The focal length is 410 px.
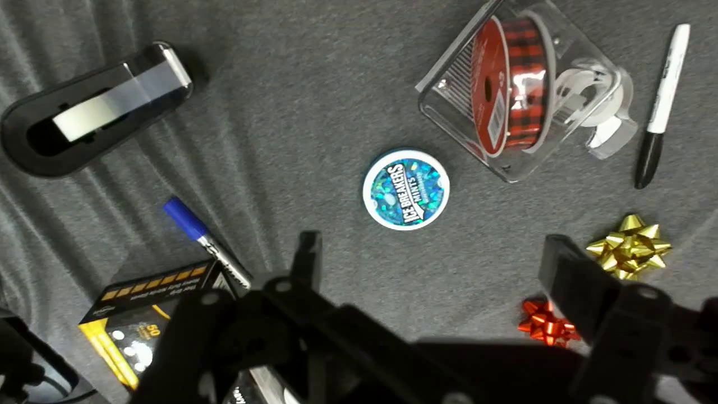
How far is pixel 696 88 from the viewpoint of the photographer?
350 millimetres

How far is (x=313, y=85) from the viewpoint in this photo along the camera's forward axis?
13.97 inches

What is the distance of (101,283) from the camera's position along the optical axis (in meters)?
0.439

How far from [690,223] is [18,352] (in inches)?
29.15

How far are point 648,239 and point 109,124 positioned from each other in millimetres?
485

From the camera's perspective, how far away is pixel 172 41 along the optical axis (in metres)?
0.339

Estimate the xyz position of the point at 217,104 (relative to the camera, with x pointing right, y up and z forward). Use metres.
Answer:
(-0.123, 0.087, 0.361)

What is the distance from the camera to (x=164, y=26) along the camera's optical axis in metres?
0.334

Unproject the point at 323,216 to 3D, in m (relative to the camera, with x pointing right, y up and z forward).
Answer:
(-0.035, -0.013, 0.406)

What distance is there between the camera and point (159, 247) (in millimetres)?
421

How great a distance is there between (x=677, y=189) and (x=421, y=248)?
0.248 metres

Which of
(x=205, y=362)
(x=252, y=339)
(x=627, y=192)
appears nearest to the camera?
(x=205, y=362)

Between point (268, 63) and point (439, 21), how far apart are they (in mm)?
145

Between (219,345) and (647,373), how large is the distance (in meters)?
0.088

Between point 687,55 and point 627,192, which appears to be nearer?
point 687,55

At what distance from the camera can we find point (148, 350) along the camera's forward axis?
40.1 centimetres

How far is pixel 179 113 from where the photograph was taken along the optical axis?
1.192ft

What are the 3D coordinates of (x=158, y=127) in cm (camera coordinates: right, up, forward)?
(-17.9, 6.9, 36.9)

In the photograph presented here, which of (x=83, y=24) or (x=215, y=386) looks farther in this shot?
(x=83, y=24)

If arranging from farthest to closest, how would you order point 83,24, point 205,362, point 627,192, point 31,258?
point 31,258 → point 627,192 → point 83,24 → point 205,362

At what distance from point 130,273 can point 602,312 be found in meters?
0.443

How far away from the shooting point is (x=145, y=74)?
0.300 meters

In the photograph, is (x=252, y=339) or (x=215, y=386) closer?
(x=215, y=386)
